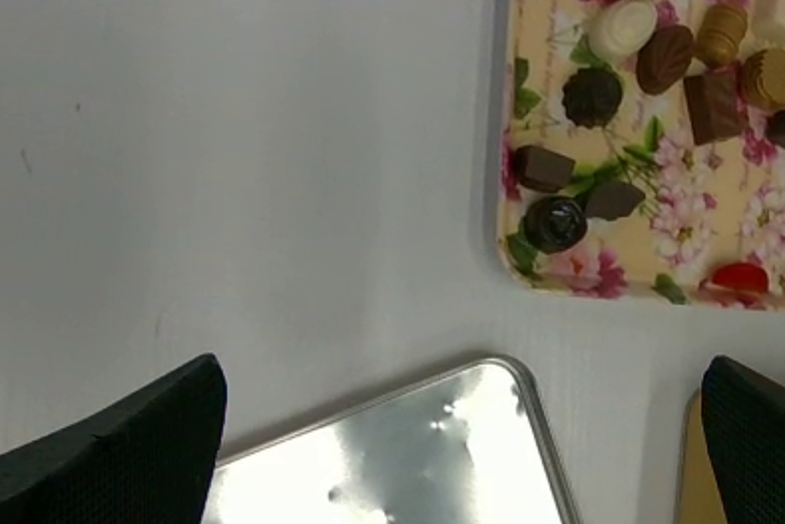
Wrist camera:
A grasp on the chocolate at (x=666, y=54) requires a jaw opening of about 25 millimeters.
The overall length of the chocolate at (x=666, y=54) works out to 36 millimeters.
Relative to the camera, the floral tray at (x=780, y=230) sits at a depth of 422 millimeters.
The floral tray at (x=780, y=230) and the chocolate at (x=666, y=54) sit about 116 millimeters from each other.
